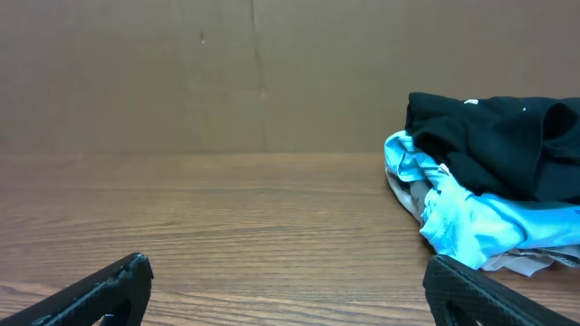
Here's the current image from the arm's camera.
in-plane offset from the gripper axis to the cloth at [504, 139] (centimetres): 22.7 to the right, then 3.5 down
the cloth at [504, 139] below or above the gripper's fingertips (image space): above
